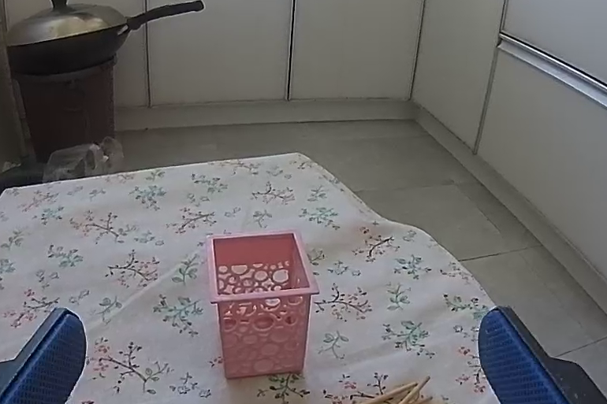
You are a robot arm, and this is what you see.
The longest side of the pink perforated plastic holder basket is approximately 0.119 meters.
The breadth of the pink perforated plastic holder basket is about 0.068 meters.
